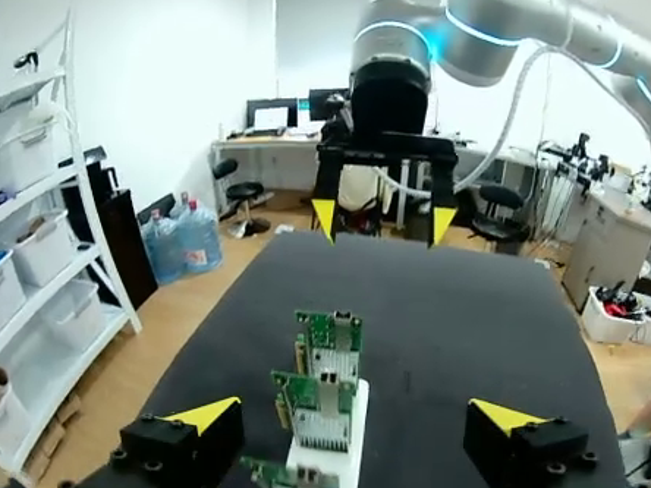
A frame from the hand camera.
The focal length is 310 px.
Q1. Guess how far the surface at <251, 249> is from the lens.
A1. 230 cm.

Q2. Depth check: is the surface at <241, 82> in front of the surface at <569, 449> from the camera's point of view? (Y/N)
A2. N.

Q3. Where along the depth axis is the surface at <395, 60>, counting from the camera?
A3. 26 cm.

Q4. Give me the range from the camera to the surface at <236, 254>.
A4. 224 cm.

Q5. Estimate the distance that separates the surface at <164, 115> and the surface at <395, 60>.
A5. 240 cm.

Q6. dist the surface at <236, 254> to the surface at <442, 169>?
A6. 212 cm.

